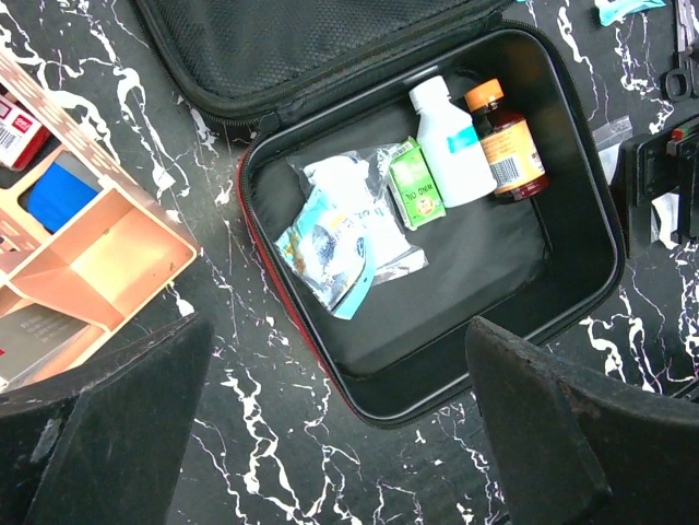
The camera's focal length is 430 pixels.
The separation between the fingertips and the orange cap @ (488, 92) measures 28 cm.
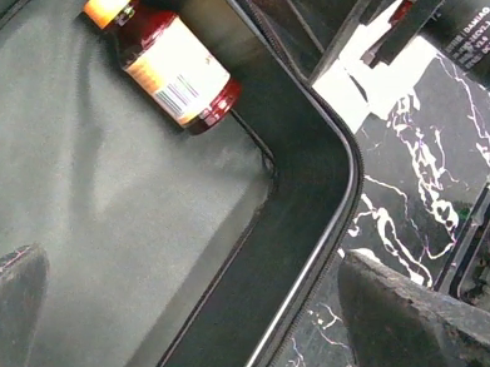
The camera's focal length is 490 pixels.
The separation between the fingertips and the brown bottle @ (161, 53) measures 16 cm.
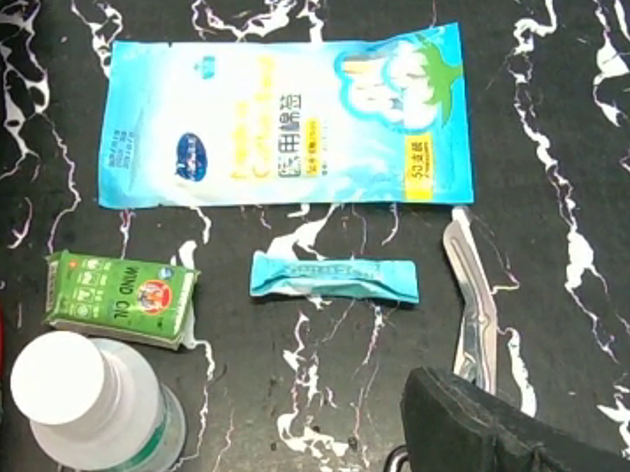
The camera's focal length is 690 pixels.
The separation between the fingertips and the green sachet @ (113, 298) measures 16 cm.
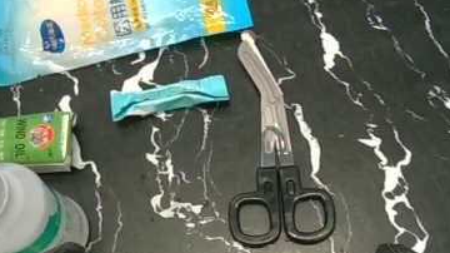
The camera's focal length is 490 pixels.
The separation between the fingertips and the small green cardboard box @ (35, 142) measures 19 cm.
